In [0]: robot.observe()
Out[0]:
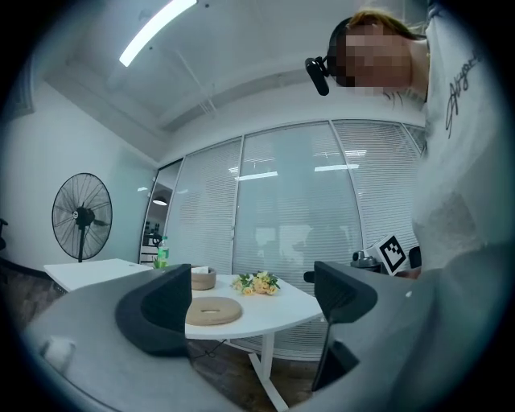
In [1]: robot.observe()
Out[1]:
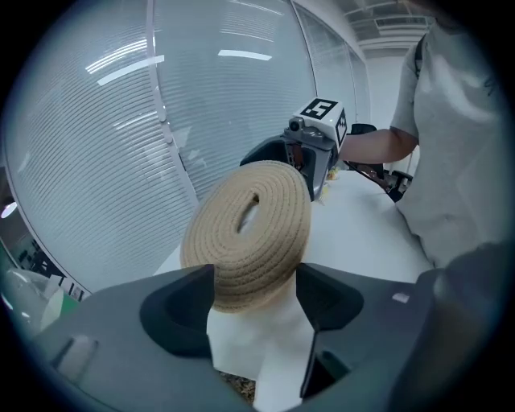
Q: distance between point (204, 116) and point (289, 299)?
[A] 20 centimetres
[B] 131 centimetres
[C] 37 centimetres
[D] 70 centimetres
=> [D]
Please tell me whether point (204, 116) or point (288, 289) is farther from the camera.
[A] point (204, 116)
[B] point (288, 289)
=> [A]
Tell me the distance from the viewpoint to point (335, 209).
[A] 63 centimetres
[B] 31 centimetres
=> [B]
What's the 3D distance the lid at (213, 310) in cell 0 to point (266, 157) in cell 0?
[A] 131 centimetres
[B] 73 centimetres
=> [A]
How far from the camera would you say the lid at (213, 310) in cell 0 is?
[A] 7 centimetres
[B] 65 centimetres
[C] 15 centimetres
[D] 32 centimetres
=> [D]
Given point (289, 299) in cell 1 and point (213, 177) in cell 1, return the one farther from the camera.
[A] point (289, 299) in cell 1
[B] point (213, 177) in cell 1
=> [B]
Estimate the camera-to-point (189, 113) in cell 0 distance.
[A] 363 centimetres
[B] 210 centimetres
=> [B]
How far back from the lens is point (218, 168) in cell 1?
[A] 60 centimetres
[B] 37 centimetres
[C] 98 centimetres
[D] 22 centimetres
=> [A]
